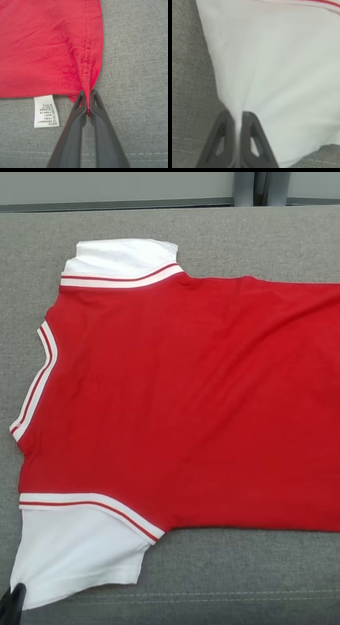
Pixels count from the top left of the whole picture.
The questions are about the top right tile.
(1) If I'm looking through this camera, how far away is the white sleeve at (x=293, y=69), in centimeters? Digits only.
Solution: 15.3
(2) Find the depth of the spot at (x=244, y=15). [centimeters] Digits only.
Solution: 15.8
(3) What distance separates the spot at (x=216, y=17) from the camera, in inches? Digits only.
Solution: 6.1
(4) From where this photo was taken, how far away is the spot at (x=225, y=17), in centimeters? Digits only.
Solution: 15.4
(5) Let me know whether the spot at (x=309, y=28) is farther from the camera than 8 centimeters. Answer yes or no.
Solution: yes
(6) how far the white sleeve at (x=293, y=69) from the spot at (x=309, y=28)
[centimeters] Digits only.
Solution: 3.2
